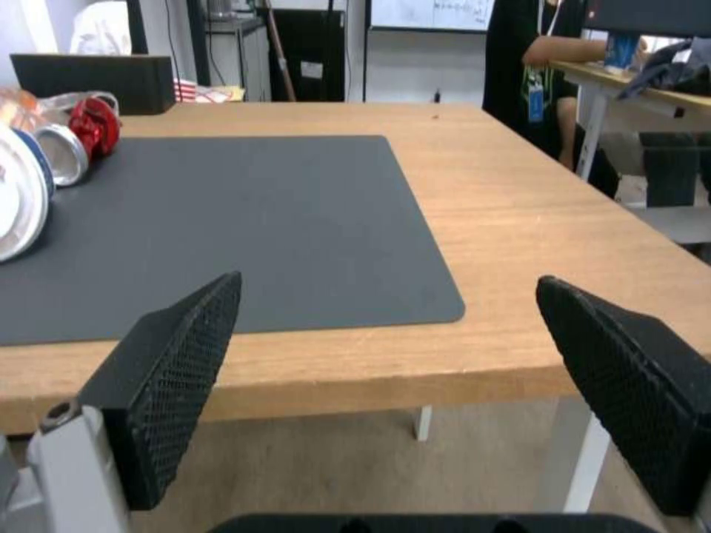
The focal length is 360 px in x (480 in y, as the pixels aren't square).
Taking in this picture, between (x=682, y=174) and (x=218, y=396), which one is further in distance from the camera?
(x=682, y=174)

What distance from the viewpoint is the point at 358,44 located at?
2557 mm

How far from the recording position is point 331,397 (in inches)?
7.78

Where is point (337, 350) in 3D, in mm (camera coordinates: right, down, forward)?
(-12, 37, 213)

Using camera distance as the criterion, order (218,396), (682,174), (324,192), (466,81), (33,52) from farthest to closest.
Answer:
(466,81), (682,174), (33,52), (324,192), (218,396)

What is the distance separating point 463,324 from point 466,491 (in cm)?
86.0

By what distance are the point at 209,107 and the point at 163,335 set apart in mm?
729

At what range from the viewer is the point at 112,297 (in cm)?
25.1

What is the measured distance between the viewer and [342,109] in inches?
27.98

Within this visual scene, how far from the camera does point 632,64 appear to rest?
1.104m

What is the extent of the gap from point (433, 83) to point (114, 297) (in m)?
2.835

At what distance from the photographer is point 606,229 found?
333mm

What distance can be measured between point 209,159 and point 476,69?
2.735 meters

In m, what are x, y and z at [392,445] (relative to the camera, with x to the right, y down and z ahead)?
(0.105, 0.390, 1.051)

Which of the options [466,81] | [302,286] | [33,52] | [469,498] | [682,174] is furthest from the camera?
[466,81]

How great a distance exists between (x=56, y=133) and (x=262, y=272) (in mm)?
284

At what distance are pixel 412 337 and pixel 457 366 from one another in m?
0.030

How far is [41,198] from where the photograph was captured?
0.929 feet

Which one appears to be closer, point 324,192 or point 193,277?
point 193,277

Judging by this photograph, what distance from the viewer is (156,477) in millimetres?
71

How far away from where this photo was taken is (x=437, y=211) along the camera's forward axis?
35.7 centimetres

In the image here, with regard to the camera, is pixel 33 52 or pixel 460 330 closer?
pixel 460 330

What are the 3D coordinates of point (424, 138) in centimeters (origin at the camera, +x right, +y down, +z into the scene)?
(10.4, -15.2, 55.7)
